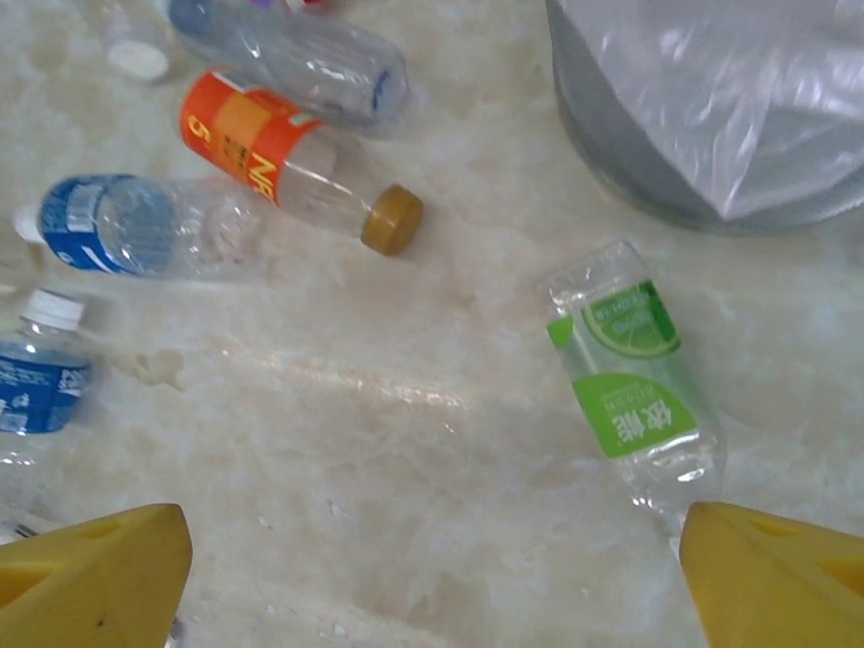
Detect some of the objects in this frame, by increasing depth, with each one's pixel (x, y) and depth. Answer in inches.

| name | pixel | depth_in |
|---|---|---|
| clear plastic bag | [758, 104] | 4.1 |
| clear plastic bottle | [617, 343] | 9.9 |
| gray trash bin | [612, 143] | 10.6 |
| clear plastic bottle | [315, 172] | 11.8 |
| clear plastic bottle | [343, 73] | 12.4 |
| clear plastic bottle | [112, 224] | 12.4 |
| clear plastic bottle | [45, 366] | 13.4 |
| clear plastic bottle | [134, 42] | 13.7 |

